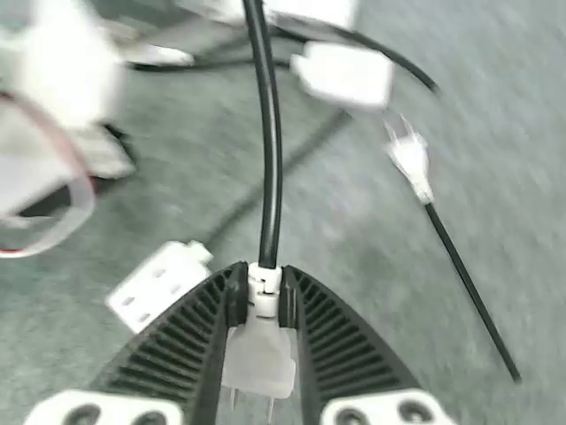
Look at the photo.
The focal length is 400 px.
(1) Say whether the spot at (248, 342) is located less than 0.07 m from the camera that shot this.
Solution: no
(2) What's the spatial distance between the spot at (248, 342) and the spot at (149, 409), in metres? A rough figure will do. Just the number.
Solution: 0.06
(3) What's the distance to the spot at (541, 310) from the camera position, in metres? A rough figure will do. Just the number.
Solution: 0.29
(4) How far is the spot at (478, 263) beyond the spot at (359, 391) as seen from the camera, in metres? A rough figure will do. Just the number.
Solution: 0.20
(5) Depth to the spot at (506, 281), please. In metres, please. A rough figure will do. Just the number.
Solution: 0.29
